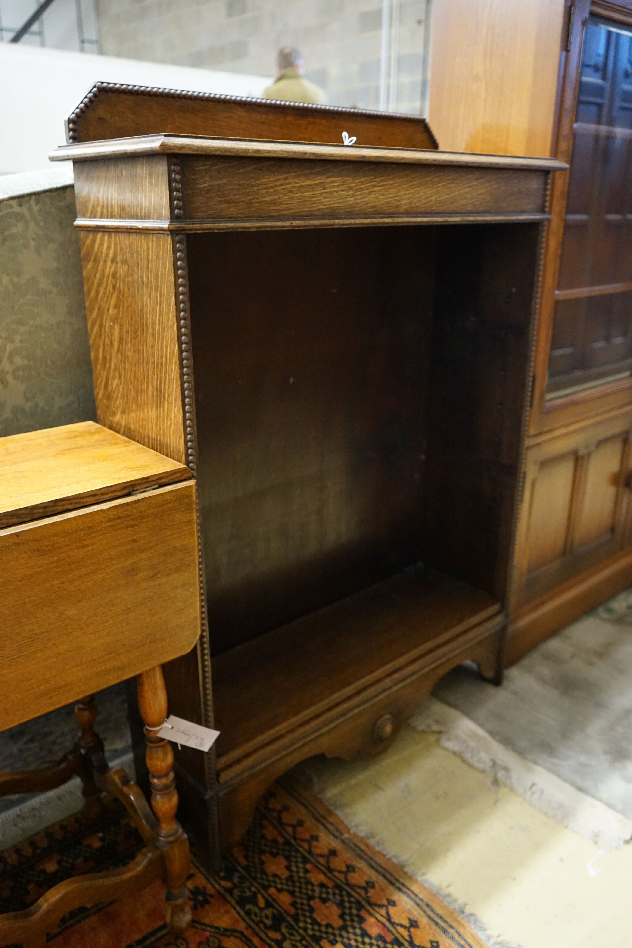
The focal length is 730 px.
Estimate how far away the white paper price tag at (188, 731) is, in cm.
129.9
